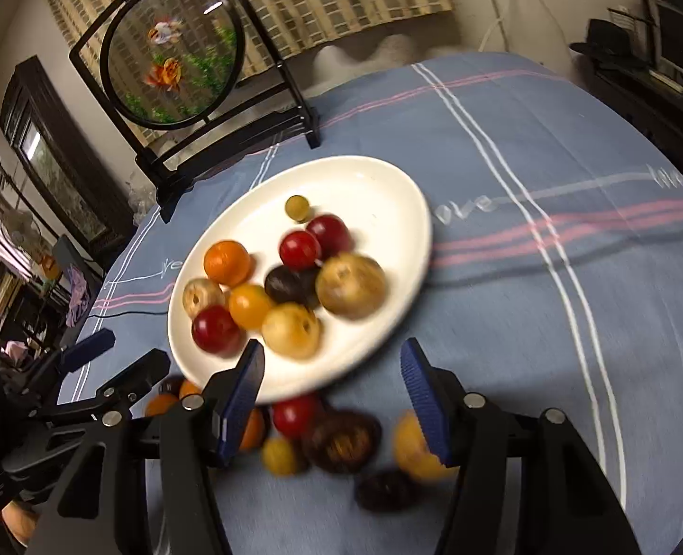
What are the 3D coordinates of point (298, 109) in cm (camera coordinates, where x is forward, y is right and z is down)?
(41.5, -6.9, -27.3)

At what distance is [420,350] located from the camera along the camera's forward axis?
0.356ft

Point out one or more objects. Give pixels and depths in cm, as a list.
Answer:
- small olive-green fruit (296, 207): 27.7 cm
- black stand (172, 57): 32.7 cm
- red fruit (299, 250): 19.9 cm
- white plate (376, 185): 25.9 cm

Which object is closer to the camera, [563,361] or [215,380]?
[215,380]

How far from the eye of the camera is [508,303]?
16.3 cm

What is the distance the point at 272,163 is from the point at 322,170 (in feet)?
0.617

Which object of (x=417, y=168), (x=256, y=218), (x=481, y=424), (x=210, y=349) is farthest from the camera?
(x=256, y=218)

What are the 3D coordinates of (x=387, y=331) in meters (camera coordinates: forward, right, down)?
(0.157, 0.025, 0.029)

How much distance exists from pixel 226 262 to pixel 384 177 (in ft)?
0.534

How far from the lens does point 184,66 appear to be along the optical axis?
1.138ft

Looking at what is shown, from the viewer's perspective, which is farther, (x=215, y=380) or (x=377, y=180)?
(x=377, y=180)

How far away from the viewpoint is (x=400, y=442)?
12.3cm

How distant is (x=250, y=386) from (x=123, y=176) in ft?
5.795

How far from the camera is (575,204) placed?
0.555 ft

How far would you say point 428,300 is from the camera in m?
0.190

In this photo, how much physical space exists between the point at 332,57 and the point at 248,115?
0.408 metres

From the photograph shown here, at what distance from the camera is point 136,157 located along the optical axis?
1.461 feet

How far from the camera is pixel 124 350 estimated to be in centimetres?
30.1
